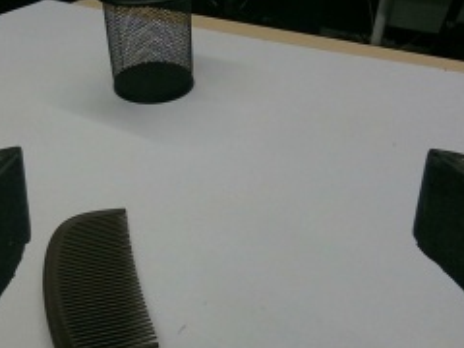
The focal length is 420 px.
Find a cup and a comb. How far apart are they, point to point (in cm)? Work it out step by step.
Cup: at (147, 0), depth ≈ 34.8 cm
Comb: at (103, 333), depth ≈ 20.2 cm
Difference in the image plane ≈ 20.8 cm
Depth difference = 34.8 - 20.2 = 14.6 cm
Distance = √(difference in the image plane² + depth difference²) = √(20.8² + 14.6²) = 25.4 cm
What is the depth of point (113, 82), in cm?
44.6
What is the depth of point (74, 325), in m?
0.205
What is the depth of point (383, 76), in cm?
43.1
